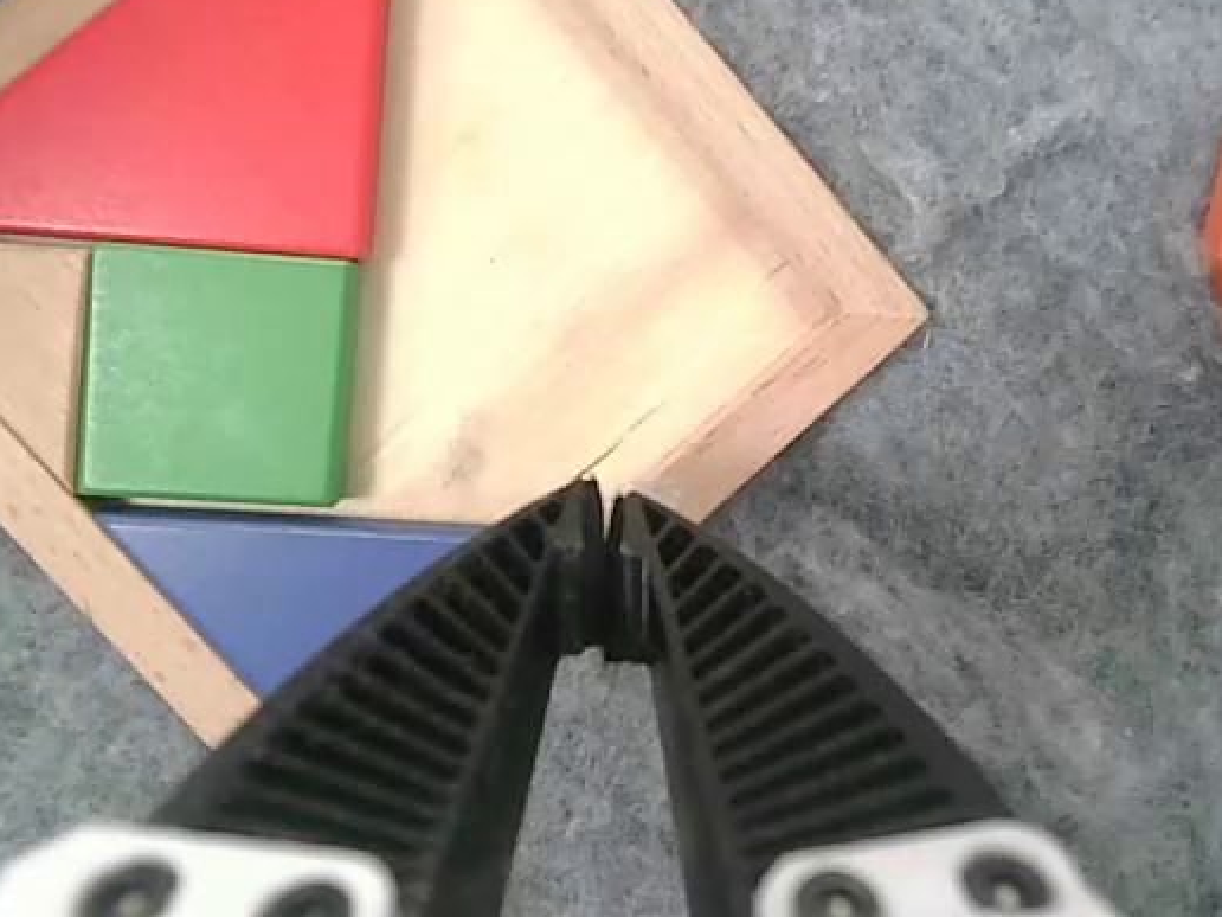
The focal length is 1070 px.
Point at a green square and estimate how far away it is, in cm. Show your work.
Position in the image: (216, 373)
Opposite edges: (83, 369), (352, 386)
Size in pixels = √((352 − 83)² + (386 − 369)²) = 270 px
Real size ≈ 3.7 cm
Depth = focal length × real size ÷ size in pixels = 1070 × 3.7 ÷ 270 = 14.7 cm
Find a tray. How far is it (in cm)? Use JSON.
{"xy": [709, 112], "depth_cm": 16.9}
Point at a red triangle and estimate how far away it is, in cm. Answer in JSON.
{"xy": [235, 88], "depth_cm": 15.8}
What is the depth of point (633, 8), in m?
0.168
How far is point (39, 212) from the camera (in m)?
0.155
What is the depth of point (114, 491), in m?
0.155
